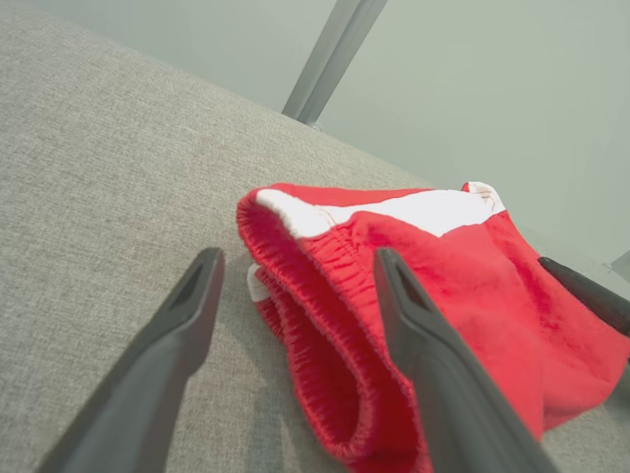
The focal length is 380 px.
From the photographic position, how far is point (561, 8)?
62.7 centimetres

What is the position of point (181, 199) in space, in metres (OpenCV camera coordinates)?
(-0.066, -0.018, 0.185)

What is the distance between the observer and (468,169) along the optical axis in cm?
80.4

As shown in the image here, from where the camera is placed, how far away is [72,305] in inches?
4.88

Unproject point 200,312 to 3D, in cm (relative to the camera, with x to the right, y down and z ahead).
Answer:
(-2.5, 1.6, 8.1)

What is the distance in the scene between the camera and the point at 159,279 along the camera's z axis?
148mm

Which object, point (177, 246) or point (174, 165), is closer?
point (177, 246)

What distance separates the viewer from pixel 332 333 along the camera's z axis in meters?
0.123

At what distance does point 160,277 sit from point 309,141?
0.205 m

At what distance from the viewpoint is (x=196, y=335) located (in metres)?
0.080

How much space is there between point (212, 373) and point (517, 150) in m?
0.822

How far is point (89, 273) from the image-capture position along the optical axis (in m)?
0.135

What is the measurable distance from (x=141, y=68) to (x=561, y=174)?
2.876ft

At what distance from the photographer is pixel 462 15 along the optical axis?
61.4cm

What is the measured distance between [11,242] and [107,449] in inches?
4.33

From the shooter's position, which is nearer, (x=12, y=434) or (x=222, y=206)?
(x=12, y=434)

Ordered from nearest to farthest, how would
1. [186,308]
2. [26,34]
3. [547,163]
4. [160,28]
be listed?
[186,308] → [26,34] → [160,28] → [547,163]

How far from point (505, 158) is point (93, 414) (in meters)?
0.872

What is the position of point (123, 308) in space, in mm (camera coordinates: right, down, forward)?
(-70, 26, 133)

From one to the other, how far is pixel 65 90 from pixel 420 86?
605 millimetres

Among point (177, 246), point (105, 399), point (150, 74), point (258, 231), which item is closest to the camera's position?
point (105, 399)

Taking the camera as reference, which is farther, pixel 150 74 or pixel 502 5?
pixel 502 5

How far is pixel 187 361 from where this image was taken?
0.251 ft
